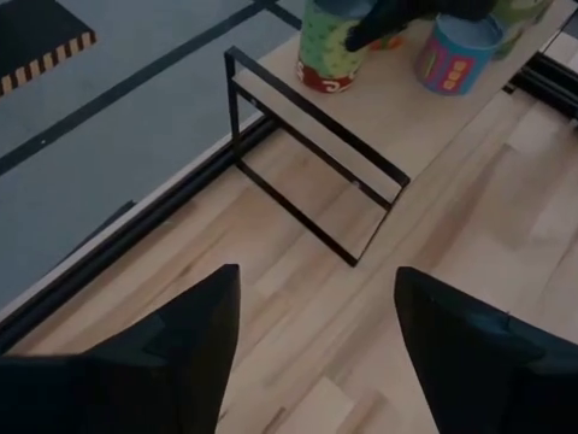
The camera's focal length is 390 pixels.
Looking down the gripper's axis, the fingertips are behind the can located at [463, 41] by 28.3 cm.
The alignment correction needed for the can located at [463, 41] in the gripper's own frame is 14.3 cm to the right and 8.8 cm up.
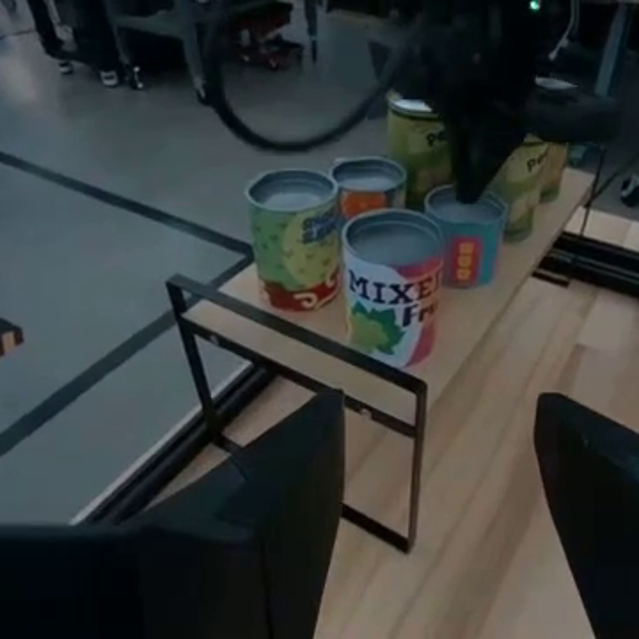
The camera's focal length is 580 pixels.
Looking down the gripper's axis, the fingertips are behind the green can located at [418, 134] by 42.2 cm.
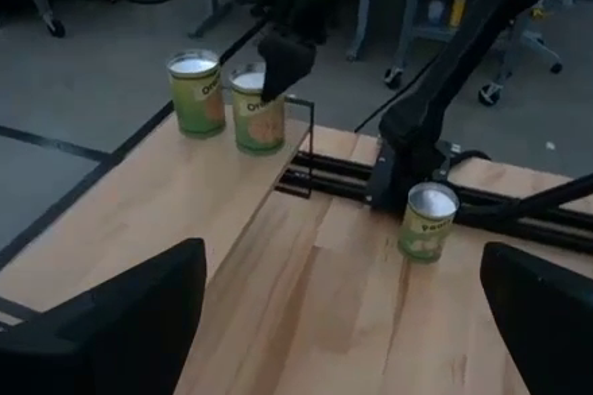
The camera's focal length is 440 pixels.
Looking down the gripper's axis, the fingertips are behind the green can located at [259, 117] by 43.4 cm.
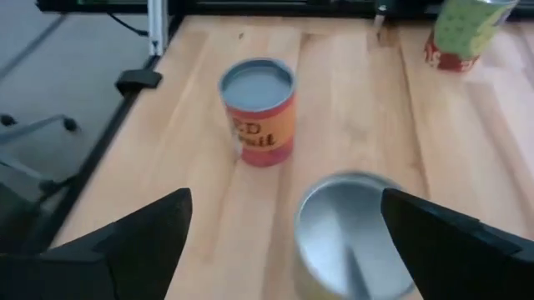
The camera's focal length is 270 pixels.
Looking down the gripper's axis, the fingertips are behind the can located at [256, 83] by 13.8 cm.
